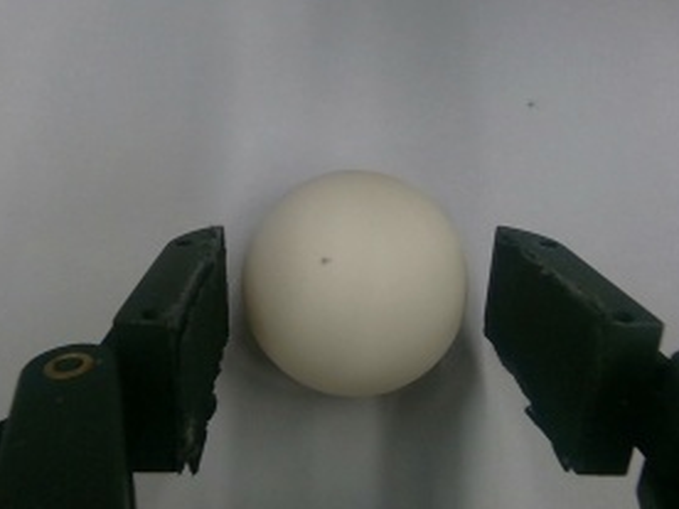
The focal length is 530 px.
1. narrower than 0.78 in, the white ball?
no
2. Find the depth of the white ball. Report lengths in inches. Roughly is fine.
3 in
